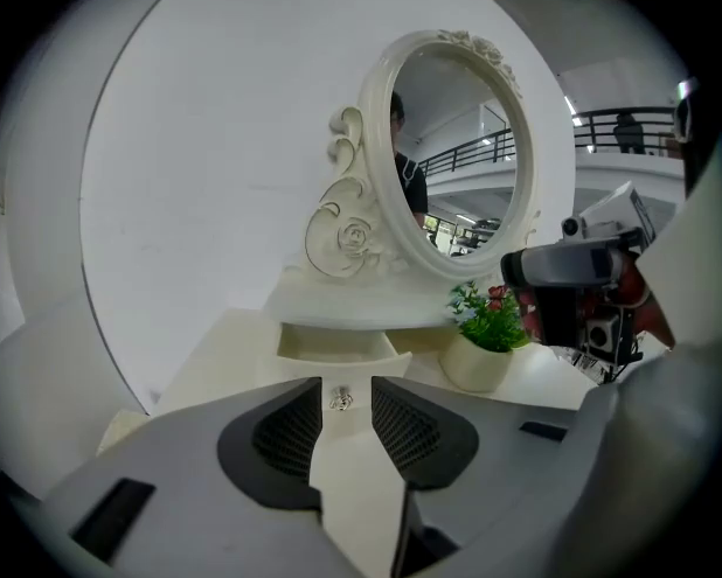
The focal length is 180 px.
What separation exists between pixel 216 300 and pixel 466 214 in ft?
13.13

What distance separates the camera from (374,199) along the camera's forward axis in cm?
29.6

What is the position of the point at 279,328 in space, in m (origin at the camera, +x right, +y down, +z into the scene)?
(-0.107, 0.052, 0.216)

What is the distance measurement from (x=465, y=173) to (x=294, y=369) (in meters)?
3.68

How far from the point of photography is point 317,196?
30.0 cm

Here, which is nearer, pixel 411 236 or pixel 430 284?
pixel 411 236

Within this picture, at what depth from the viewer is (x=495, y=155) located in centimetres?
199.4

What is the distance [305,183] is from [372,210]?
0.439 ft

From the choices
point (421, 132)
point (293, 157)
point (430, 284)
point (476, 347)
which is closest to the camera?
point (476, 347)

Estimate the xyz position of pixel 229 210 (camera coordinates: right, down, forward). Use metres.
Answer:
(-0.252, -0.153, 0.275)

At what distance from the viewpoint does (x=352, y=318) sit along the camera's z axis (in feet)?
0.77

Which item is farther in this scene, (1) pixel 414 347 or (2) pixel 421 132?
(2) pixel 421 132

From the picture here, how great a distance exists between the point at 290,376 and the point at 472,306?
0.28 meters

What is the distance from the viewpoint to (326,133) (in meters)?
0.26

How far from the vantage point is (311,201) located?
301mm

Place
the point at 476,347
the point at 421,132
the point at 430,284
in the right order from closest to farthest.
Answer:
the point at 476,347
the point at 430,284
the point at 421,132

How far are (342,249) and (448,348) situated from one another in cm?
26.1

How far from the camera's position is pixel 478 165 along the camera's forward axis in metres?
2.29

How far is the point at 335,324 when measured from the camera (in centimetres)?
22.4

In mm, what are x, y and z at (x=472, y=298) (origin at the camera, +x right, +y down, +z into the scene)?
(184, 15, 264)

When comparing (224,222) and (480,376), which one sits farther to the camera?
(224,222)

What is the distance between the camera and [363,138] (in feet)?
0.81

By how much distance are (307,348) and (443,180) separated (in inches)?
151.26
